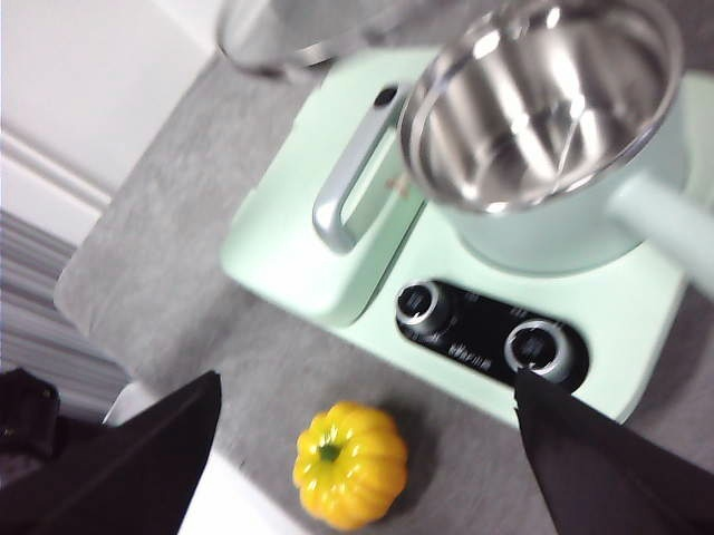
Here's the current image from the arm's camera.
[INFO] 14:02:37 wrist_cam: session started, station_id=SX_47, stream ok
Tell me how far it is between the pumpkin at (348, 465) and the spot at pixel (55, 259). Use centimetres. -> They're about 131.2 centimeters apart.
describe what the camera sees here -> A gripper is over a grey surface with a small yellow pumpkin and a mint green cooker that has two knobs, a lidded section with a handle and a pot on top.
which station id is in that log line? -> The station id is SX_47.
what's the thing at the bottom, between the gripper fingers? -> It's a small yellow pumpkin, probably a toy one.
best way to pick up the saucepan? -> Grip it by its long side handle and keep it level as you lift.
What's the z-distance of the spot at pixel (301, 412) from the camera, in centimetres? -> 43.7 centimeters from the camera.
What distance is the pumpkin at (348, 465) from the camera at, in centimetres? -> I'd estimate 33.7 centimeters.
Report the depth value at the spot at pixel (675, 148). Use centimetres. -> Close to 26.2 centimeters.
